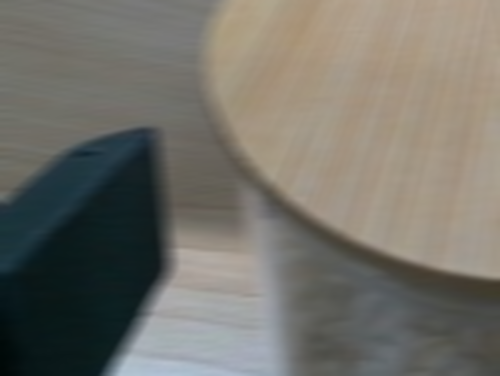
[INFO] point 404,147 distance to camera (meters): 0.063
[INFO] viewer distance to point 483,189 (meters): 0.059
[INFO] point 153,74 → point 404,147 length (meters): 0.130
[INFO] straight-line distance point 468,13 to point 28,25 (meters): 0.157
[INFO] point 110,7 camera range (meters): 0.205
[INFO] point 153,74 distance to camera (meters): 0.184
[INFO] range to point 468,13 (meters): 0.076
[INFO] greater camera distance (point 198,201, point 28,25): point 28,25
